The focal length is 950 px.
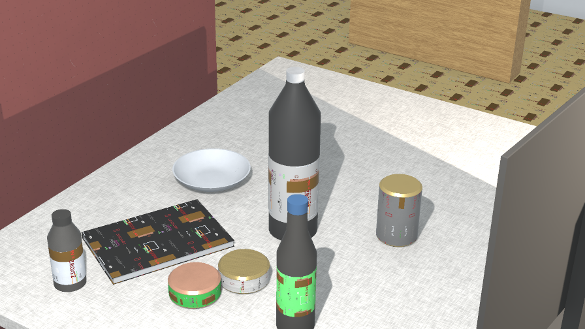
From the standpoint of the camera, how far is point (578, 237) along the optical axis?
1.308m

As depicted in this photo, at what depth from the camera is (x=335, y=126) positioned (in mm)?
2042

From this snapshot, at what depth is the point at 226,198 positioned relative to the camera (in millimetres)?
1791

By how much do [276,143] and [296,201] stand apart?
0.799 ft

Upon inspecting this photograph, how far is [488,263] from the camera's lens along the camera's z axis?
3.482 feet

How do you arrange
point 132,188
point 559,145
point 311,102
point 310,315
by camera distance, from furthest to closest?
point 132,188
point 311,102
point 310,315
point 559,145

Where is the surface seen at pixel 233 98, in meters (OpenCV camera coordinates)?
(-0.134, -0.150, 2.154)

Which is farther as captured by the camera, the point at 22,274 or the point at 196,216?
the point at 196,216

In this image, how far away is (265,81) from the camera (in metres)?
2.230

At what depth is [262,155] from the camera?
6.336 feet

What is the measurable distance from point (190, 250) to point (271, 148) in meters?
0.223

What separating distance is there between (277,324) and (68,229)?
1.187ft

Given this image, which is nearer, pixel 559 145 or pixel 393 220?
pixel 559 145

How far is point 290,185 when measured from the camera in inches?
63.38

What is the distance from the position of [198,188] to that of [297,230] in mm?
443

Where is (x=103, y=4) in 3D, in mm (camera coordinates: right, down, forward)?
(-409, -347, 2054)

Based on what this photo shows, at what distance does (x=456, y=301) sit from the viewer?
1.532m
